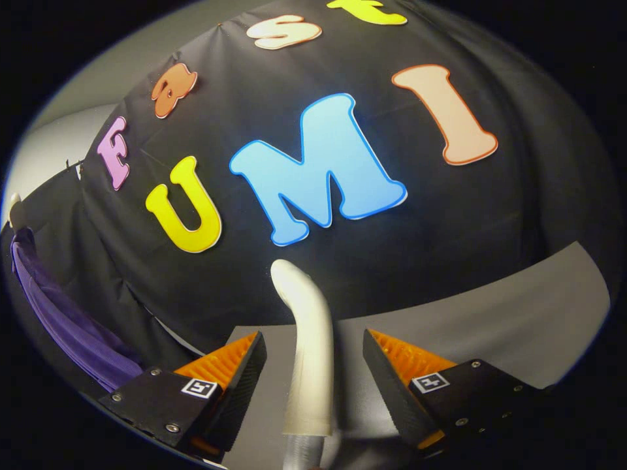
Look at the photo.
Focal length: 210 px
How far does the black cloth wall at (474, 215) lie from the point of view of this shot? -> It's roughly 15.5 inches from the lens.
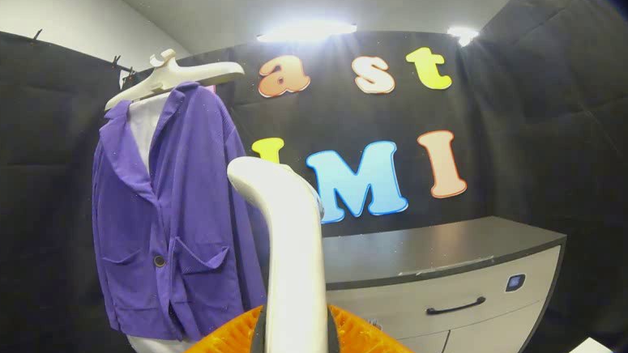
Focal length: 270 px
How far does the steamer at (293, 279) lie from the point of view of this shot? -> It's roughly 4.4 inches from the lens.
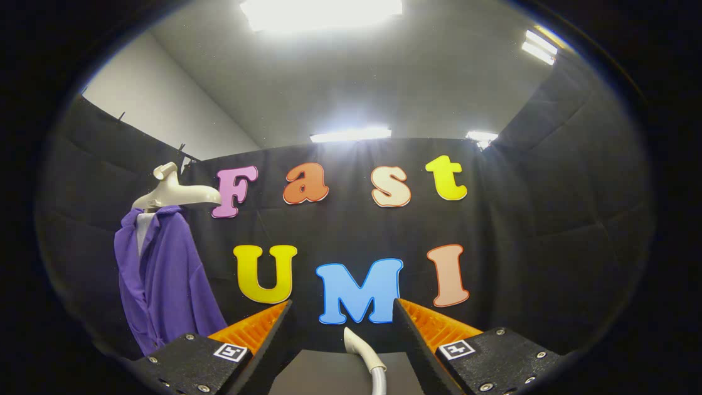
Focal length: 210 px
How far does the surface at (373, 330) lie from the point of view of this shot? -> It's roughly 25.1 inches from the lens.
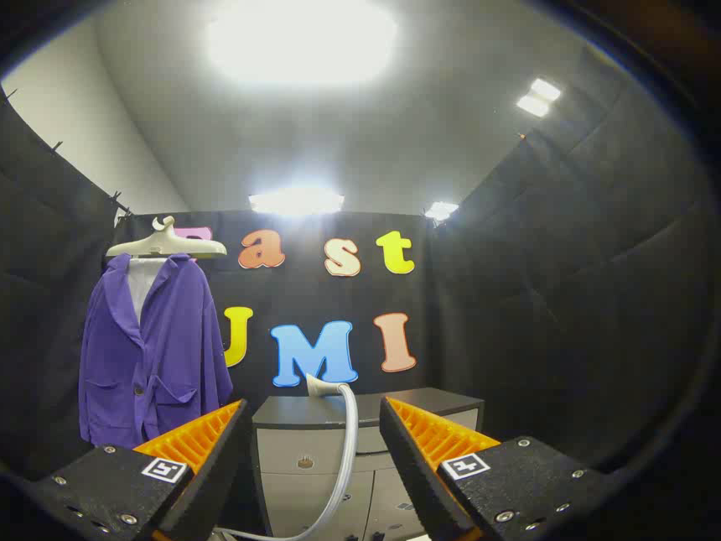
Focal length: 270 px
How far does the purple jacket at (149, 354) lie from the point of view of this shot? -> It's roughly 17.4 inches from the lens.
